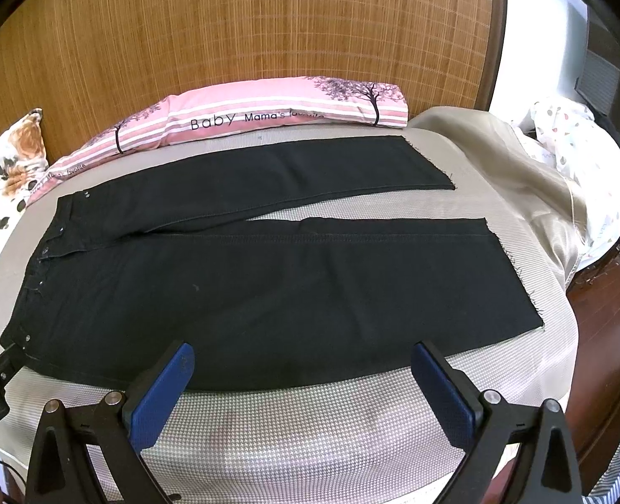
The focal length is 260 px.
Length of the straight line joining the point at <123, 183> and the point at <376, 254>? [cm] about 45.7 cm
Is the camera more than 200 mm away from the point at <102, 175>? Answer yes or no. yes
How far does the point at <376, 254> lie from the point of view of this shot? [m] about 0.291 m
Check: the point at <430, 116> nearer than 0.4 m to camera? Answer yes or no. no
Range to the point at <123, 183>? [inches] about 15.1 in
